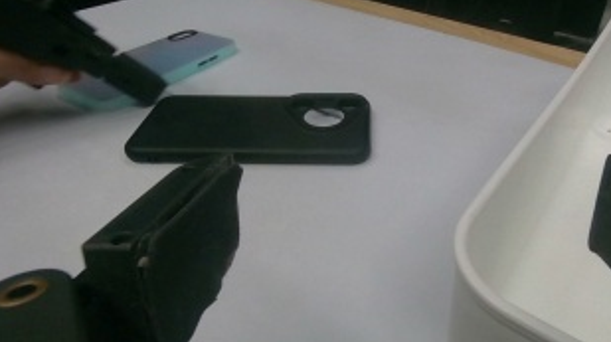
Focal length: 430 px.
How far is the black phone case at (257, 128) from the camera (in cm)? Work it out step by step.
Physical span ≈ 16.0 cm
Opposite edges: (139, 128), (368, 128)
Apparent span = 368 − 139 = 229 px
Distance from the camera = focal length × physical span / apparent span = 430 × 16.0 / 229 = 30.0 cm
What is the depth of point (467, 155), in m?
0.294
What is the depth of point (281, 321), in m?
0.192
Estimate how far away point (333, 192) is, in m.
0.262
